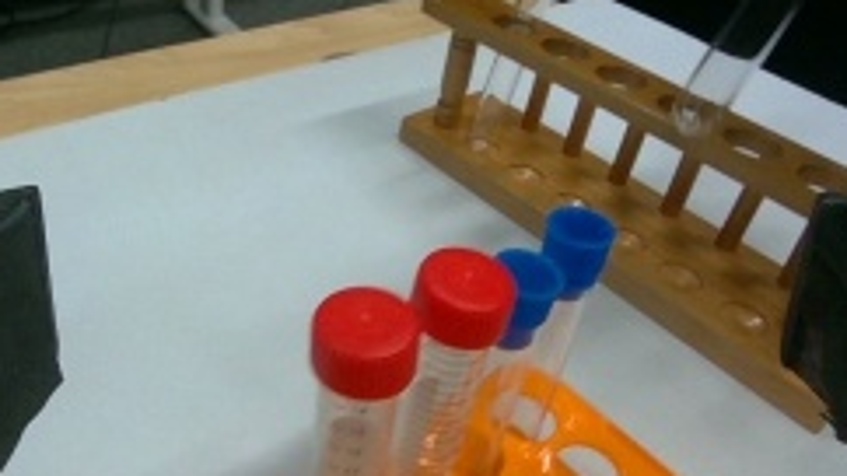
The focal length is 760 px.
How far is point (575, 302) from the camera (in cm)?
18.7
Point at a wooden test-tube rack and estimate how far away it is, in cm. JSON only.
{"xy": [687, 271], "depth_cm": 33.4}
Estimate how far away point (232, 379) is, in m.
0.279
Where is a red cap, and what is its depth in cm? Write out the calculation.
Pixel: (365, 327)
Edges: (365, 288), (365, 397)
Size in pixels = 397 - 288 = 109 px
Actual size ≈ 2.1 cm
Distance = focal length * actual size / size in pixels = 760 * 2.1 / 109 = 14.6 cm
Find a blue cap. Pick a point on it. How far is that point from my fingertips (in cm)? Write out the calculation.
Where the fingertips would meet: at (416, 234), depth ≈ 11.2 cm
Blue cap: at (579, 232), depth ≈ 18.0 cm
Forward = object depth - fingertip depth = 18.0 - 11.2 = 6.8 cm
Right of the fingertips ≈ 4.5 cm
Down from the fingertips ≈ 0.4 cm
Total distance = sqrt(forward^2 + right^2 + down^2) = sqrt(6.8^2 + 4.5^2 + 0.4^2) = 8.2 cm
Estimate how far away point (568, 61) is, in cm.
33.0
